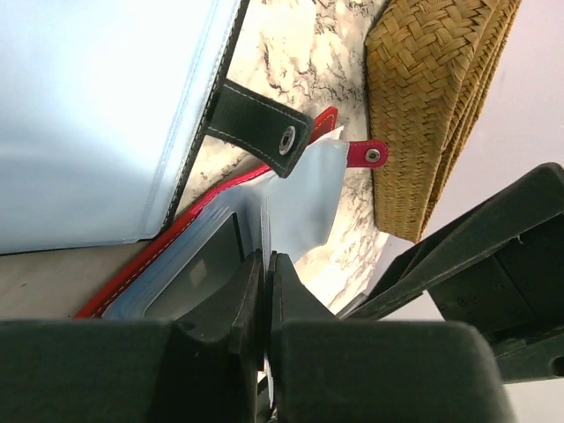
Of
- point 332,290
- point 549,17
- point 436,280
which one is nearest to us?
point 436,280

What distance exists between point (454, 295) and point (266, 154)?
0.150 meters

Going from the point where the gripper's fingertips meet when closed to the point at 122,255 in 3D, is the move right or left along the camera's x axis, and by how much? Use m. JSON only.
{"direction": "left", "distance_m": 0.049}

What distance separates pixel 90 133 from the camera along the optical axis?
0.082m

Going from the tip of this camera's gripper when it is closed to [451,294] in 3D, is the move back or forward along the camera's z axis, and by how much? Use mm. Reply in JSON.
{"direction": "forward", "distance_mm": 51}

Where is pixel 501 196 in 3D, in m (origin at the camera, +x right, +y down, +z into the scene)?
(0.099, -0.009, 0.156)

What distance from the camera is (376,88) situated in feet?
0.780

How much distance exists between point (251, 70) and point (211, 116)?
0.100ft

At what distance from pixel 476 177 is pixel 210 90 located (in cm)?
65.1

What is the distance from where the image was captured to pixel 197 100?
0.107 meters

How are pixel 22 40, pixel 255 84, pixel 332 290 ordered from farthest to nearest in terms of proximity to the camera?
pixel 332 290 > pixel 255 84 > pixel 22 40

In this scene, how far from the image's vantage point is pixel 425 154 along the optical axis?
0.910 feet

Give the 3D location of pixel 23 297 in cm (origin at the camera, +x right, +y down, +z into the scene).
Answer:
(-7.2, 2.2, 9.3)

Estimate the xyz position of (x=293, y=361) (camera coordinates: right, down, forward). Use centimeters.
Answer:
(0.1, 1.3, 3.1)

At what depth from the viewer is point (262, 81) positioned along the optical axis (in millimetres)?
145

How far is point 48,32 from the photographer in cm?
7.0

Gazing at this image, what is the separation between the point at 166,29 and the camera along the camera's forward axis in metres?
0.090

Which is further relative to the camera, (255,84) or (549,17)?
(549,17)

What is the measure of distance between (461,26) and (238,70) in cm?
14.1

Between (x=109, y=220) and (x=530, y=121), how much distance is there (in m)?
0.715

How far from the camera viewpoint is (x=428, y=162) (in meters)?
0.286

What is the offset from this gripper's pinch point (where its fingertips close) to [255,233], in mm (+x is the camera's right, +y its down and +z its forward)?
(-6, -11, 4)

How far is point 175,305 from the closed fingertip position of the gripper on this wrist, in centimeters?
4.2

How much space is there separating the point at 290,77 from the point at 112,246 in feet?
0.352

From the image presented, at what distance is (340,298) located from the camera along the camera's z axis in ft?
1.684

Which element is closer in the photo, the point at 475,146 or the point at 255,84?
the point at 255,84

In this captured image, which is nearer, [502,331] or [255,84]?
[255,84]
